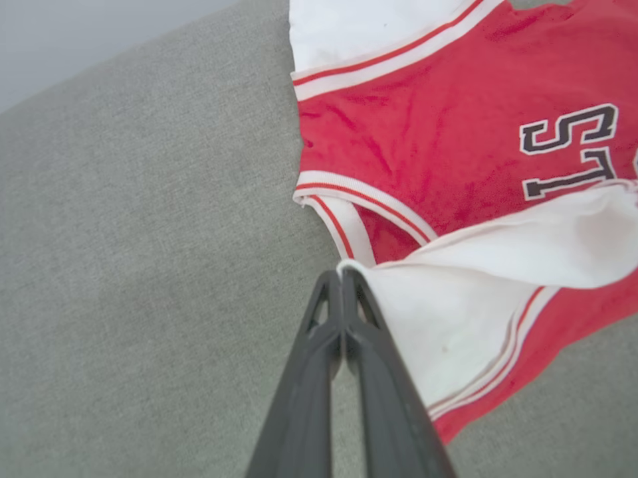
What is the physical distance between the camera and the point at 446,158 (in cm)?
23.0

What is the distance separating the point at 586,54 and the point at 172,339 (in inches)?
15.18

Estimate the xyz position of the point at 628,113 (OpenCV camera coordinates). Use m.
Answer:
(0.227, -0.092, 0.214)

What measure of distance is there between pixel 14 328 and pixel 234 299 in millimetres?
202

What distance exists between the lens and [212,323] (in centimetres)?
23.9

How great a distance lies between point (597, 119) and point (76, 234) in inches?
16.58

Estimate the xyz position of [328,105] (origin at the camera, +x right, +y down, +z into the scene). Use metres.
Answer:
(0.007, -0.105, 0.252)

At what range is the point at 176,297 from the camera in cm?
24.9

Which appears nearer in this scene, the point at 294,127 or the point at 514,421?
the point at 514,421

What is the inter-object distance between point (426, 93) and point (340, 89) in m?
0.07

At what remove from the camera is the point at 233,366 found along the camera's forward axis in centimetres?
22.9

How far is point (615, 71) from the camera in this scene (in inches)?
8.88

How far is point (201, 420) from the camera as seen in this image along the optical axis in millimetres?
227

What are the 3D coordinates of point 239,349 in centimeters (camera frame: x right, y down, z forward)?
(-5.4, 7.5, 23.1)

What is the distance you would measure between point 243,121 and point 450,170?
0.17 meters

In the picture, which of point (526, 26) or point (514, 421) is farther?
point (526, 26)

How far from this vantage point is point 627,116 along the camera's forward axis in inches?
8.40

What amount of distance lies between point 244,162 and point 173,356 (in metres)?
0.15

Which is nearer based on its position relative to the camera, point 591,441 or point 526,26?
point 591,441

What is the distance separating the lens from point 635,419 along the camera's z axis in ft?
0.61

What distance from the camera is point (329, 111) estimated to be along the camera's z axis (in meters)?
0.25
